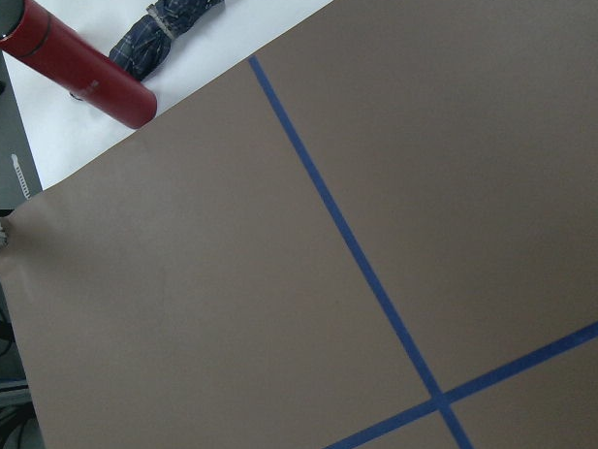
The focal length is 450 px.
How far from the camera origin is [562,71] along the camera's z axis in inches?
15.63

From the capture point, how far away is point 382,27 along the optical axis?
0.457 m

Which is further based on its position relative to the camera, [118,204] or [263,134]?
[118,204]

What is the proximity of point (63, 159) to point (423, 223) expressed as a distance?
462 millimetres

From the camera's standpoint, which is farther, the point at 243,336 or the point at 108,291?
the point at 108,291

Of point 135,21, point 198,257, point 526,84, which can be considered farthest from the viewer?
point 135,21

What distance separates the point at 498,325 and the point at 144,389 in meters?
0.341

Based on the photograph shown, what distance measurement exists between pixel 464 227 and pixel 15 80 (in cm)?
63.4

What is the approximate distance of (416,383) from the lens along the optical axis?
1.249 feet

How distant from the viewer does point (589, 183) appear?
0.372 meters

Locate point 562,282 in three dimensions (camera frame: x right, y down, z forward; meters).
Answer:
(0.212, 0.047, 0.364)

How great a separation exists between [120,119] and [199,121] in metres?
0.119

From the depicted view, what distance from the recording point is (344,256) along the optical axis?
0.421 m

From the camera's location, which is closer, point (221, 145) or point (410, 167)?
point (410, 167)

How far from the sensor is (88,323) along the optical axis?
0.490 meters

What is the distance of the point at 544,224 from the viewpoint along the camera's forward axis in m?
0.376

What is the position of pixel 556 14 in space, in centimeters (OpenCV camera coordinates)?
(23.3, -19.0, 40.9)

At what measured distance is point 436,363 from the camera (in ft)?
1.245

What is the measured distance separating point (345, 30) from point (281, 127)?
0.120m

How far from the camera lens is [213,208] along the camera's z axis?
1.553ft

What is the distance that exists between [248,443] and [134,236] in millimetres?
247

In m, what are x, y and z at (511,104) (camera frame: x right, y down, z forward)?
(0.189, -0.107, 0.404)

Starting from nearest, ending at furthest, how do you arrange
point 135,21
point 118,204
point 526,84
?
point 526,84 < point 118,204 < point 135,21
